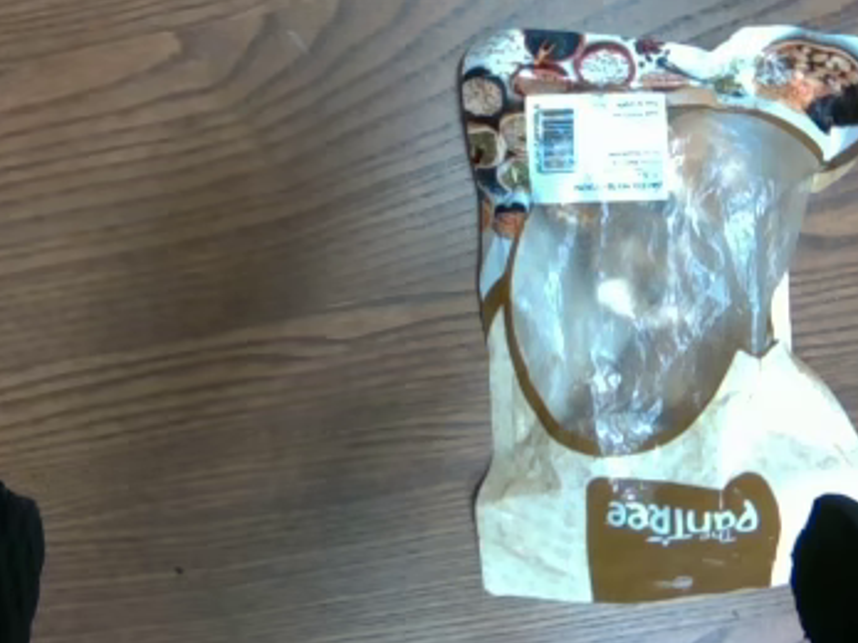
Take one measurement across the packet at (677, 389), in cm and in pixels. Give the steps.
Actual size ≈ 20.3 cm
Endpoints: (674, 46), (680, 595)
Size in the image = sqrt((680 - 674)^2 + (595 - 46)^2) = 549 px
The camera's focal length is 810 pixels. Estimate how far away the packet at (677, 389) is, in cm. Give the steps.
Distance = focal length * actual size / size in the image = 810 * 20.3 / 549 = 30.0 cm
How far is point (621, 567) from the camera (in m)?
0.301
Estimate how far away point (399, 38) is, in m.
0.316
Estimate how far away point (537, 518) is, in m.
0.307
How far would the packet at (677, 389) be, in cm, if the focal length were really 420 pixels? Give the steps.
Distance = focal length * actual size / size in the image = 420 * 20.3 / 549 = 15.5 cm
